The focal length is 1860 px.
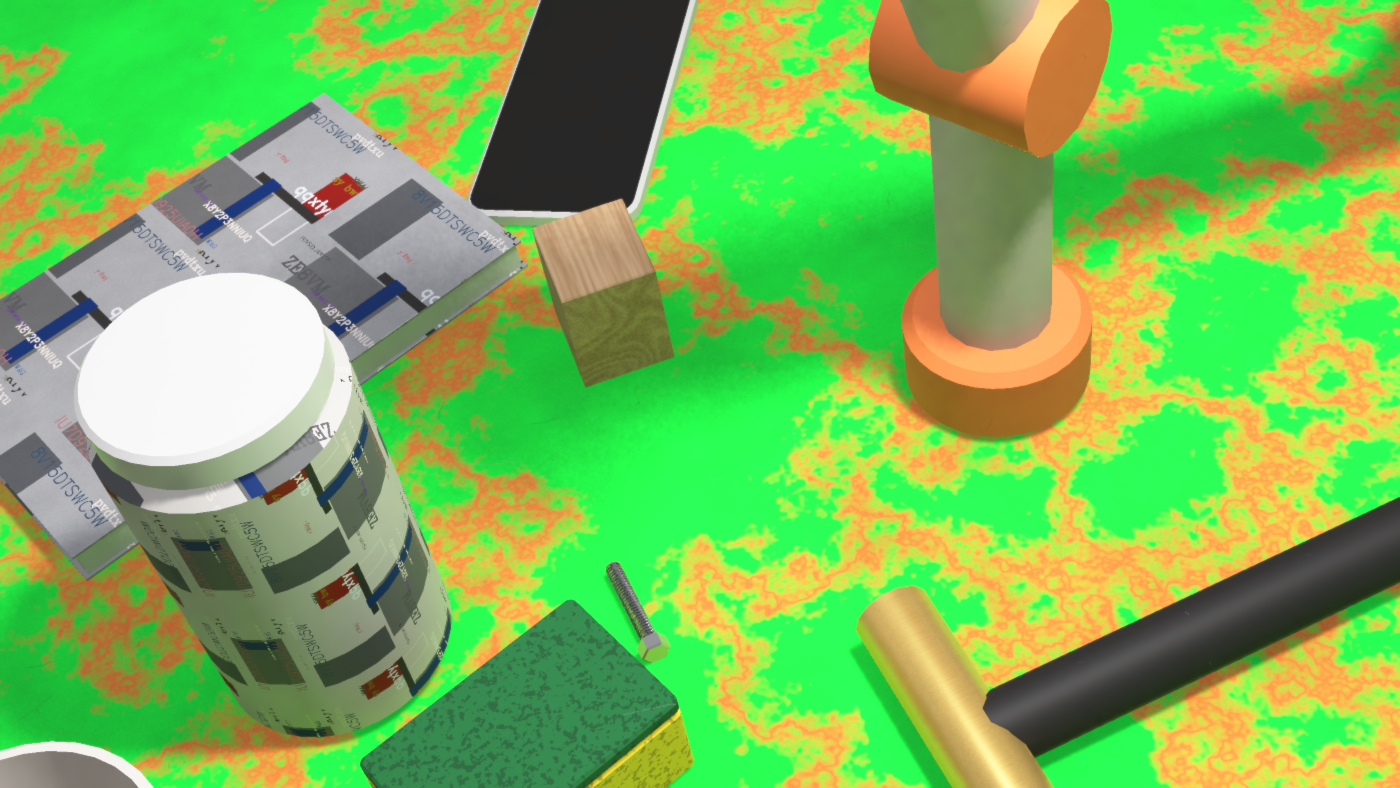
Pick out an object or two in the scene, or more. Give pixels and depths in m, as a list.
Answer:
- block (604,292): 0.688 m

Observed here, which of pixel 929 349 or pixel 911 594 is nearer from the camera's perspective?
pixel 911 594

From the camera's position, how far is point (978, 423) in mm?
670

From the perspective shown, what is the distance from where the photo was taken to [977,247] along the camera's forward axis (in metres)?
0.623

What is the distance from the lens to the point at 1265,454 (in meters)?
0.658

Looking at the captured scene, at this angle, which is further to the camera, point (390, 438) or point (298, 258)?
point (298, 258)

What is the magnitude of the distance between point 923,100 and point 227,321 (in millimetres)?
223

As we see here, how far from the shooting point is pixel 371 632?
0.599 metres

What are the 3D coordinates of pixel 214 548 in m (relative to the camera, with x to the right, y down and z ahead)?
(-0.142, 0.045, 0.545)

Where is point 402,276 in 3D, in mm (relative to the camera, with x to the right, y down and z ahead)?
(-121, -48, 755)

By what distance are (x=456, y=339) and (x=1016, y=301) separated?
0.765 ft

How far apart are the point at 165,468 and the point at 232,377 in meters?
0.033

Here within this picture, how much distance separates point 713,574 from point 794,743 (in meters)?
0.075

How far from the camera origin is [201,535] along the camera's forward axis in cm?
54.1

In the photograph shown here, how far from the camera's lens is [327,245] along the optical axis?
77.3 cm

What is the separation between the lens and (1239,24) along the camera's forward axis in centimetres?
80.7

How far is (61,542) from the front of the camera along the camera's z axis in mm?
688

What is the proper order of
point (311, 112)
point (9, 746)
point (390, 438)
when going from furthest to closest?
point (311, 112)
point (390, 438)
point (9, 746)
